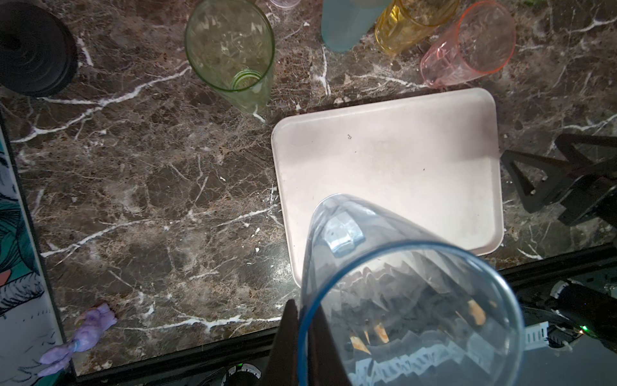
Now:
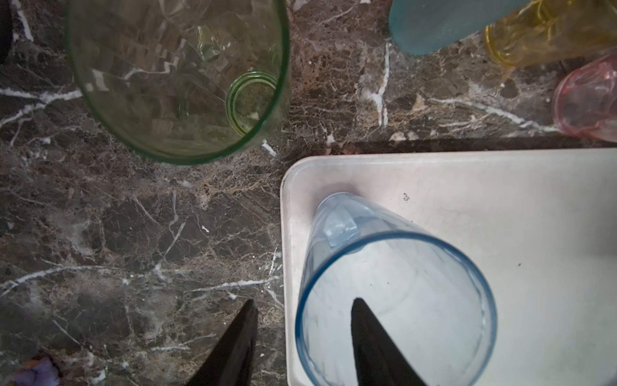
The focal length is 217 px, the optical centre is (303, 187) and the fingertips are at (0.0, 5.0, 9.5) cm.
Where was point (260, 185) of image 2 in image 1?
[257, 143]
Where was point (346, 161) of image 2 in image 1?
[309, 118]
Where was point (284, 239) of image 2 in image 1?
[278, 176]
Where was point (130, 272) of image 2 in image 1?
[169, 220]
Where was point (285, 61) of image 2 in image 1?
[272, 55]
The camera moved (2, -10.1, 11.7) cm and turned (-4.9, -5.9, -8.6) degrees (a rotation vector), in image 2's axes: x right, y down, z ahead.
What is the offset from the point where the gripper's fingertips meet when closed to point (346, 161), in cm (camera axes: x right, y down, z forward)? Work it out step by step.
In image 1: (309, 118)
Lens distortion: small, but non-square pixels can throw off triangulation
Estimated depth ≈ 21.3 cm
Right of the camera ≈ 4.2 cm
Down from the camera ≈ -2.4 cm
Offset = (right, down, depth) − fingertips = (4.2, -2.4, 21.3) − (0.0, 5.0, 9.5) = (4.2, -7.4, 11.8) cm
Between the fingers? no
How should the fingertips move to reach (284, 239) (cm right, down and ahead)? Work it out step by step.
In image 1: (278, 176)
Lens distortion: small
Without the rotation = (278, 176) rotated by (4.9, 5.9, 8.6) degrees = (304, 155)
Parallax in y = 155 − 239 = -84 px
Pixels from centre = 155 − 187 = -32 px
Depth = (focal length × move down − pixels from centre × move ahead) / parallax = (217 × (-10.1) − (-32) × 11.7) / (-84) = (-2191.7 − (-374.4)) / (-84) = -1817.3 / (-84) = 21.6 cm
Right of the camera ≈ -1.9 cm
Down from the camera ≈ 4.9 cm
Offset = (right, down, depth) − fingertips = (-1.9, 4.9, 21.6) − (0.0, 5.0, 9.5) = (-1.9, -0.1, 12.1) cm
Between the fingers? no
